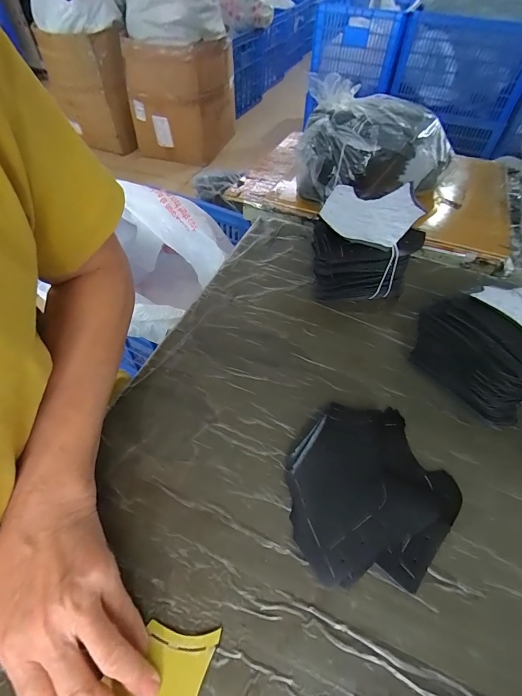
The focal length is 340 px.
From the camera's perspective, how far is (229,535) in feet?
0.937

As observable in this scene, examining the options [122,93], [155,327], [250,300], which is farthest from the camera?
[122,93]

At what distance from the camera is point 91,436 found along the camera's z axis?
0.267m

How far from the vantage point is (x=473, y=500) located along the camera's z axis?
0.307m

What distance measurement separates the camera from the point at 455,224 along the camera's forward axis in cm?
57.5

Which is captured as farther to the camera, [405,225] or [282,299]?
[282,299]

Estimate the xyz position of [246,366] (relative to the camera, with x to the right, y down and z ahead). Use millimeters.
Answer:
(-17, 20, 384)

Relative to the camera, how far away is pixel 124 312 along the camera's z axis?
31.8 centimetres

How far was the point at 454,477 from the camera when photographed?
319mm

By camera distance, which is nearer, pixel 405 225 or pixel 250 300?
pixel 405 225

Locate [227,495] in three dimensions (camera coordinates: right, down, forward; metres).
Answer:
(-0.029, 0.129, 0.302)

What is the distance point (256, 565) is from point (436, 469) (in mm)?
186

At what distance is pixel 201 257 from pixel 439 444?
632mm

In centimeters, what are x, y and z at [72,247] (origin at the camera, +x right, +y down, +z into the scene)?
(-13.3, -7.1, 24.4)

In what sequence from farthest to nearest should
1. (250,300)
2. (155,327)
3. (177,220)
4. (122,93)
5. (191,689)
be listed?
(122,93) → (177,220) → (155,327) → (250,300) → (191,689)

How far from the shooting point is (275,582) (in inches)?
10.55

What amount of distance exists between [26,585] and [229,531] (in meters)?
0.140

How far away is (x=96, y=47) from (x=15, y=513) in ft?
9.048

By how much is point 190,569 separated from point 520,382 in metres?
0.316

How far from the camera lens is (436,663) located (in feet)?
0.799

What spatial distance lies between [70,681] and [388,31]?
246.7 cm

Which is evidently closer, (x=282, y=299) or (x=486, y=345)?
(x=486, y=345)

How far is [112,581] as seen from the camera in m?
0.226
